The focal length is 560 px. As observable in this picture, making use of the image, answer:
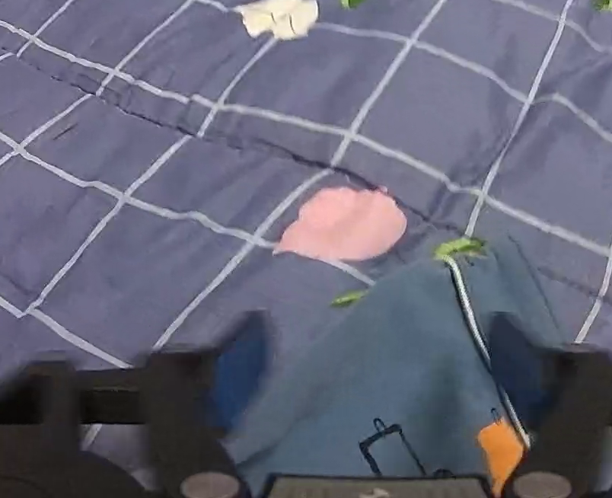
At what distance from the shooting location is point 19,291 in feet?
0.70

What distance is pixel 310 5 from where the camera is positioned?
29.5 cm

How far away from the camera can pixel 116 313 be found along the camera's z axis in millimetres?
202

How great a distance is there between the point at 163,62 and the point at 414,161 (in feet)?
0.45

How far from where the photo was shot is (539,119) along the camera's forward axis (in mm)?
255

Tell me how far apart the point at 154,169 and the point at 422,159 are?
117 millimetres

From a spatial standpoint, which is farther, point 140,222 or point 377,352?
point 140,222

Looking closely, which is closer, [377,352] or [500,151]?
[377,352]

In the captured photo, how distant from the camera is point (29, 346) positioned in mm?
197

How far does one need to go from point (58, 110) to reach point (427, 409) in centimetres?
21.6

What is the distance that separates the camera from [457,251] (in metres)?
0.22

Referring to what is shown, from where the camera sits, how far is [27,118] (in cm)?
25.1

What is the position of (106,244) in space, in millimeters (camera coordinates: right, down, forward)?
(-82, 0, 223)

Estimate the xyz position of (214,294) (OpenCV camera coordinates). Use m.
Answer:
(-0.033, 0.017, 0.204)

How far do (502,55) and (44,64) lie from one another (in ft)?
0.80

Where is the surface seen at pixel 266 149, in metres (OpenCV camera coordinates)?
(-0.018, -0.042, 0.242)

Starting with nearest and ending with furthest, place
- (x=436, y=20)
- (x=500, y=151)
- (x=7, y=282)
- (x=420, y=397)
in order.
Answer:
1. (x=420, y=397)
2. (x=7, y=282)
3. (x=500, y=151)
4. (x=436, y=20)

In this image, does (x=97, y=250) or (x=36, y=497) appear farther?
(x=97, y=250)

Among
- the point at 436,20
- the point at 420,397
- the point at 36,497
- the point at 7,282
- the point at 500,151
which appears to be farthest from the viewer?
the point at 436,20

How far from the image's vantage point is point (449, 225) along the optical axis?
8.86 inches

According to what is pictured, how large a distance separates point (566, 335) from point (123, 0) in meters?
0.29

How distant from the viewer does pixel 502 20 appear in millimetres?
284

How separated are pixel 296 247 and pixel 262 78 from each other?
0.319ft
